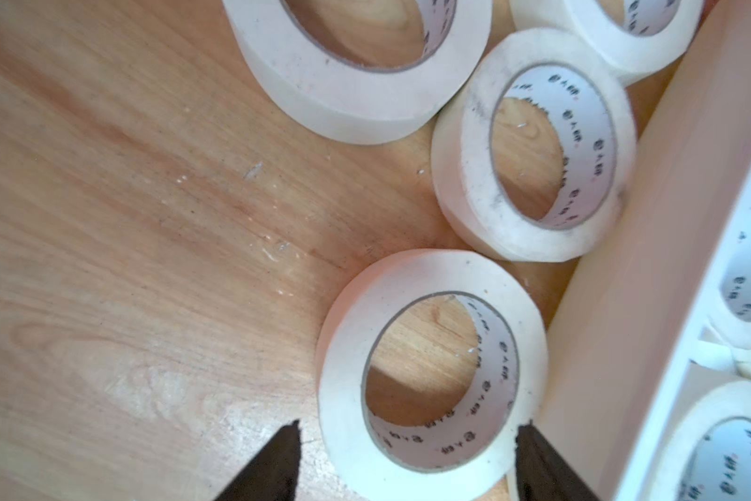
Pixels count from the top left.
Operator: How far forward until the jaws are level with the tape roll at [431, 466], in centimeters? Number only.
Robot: 3.1
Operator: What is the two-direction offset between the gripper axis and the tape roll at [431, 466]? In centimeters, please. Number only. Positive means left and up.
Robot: (-1.4, -6.3)
